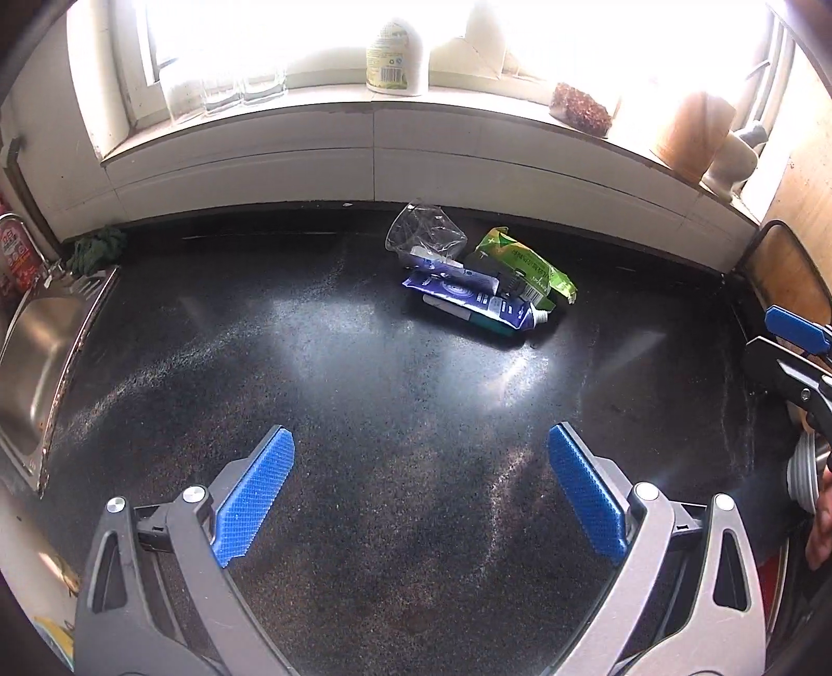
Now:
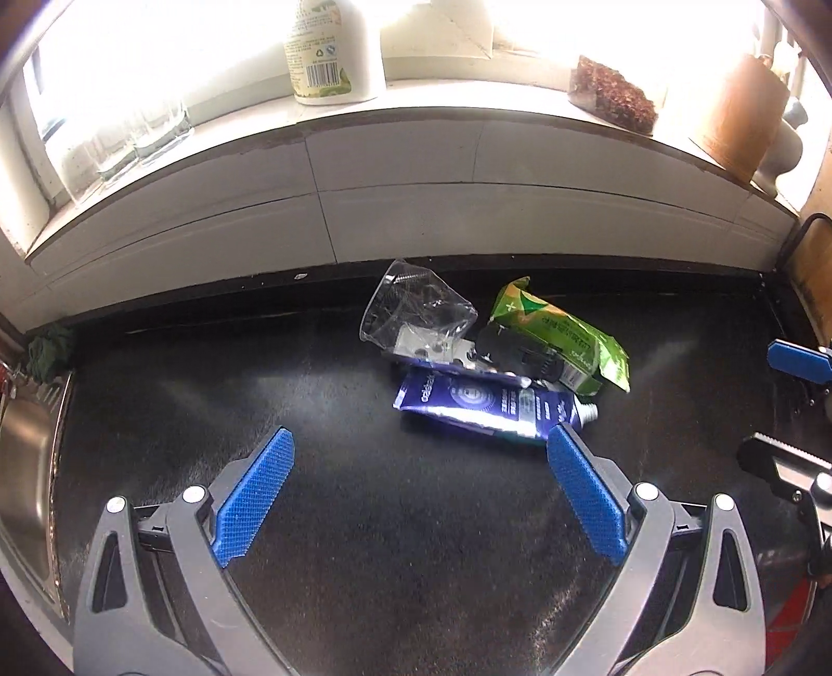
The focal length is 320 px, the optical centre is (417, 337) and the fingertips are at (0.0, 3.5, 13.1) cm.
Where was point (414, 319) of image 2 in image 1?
[425, 235]
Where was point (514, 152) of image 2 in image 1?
[505, 140]
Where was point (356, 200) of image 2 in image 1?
[397, 157]
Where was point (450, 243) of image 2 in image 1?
[455, 198]
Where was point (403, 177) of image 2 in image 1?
[431, 147]
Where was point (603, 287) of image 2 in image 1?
[568, 250]
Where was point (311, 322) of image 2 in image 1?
[347, 240]
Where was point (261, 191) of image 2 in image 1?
[334, 140]
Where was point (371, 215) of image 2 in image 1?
[405, 169]
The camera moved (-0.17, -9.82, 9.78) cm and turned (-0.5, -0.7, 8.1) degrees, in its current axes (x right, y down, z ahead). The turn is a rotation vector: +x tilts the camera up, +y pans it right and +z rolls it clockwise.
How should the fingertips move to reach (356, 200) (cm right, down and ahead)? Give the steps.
Match in image 1: (397, 157)
Lens distortion: too large to triangulate
Estimated depth ~ 21.6 cm
Right of the camera ~ -4.5 cm
Down from the camera ~ -10.0 cm
From the fingertips = (right, down, depth) - fingertips = (-4.5, -10.0, 21.6) - (0.0, 3.5, 13.1) = (-4.5, -13.5, 8.5) cm
Would the fingertips close on that exact spot? no
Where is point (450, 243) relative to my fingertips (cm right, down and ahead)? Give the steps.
Match in image 1: (455, 198)
Lens distortion: too large to triangulate
Estimated depth ~ 25.9 cm
Right of the camera ~ 2.7 cm
Down from the camera ~ -7.8 cm
From the fingertips = (right, down, depth) - fingertips = (2.7, -7.8, 25.9) - (0.0, 3.5, 13.1) = (2.7, -11.3, 12.8) cm
Would the fingertips close on that exact spot? no
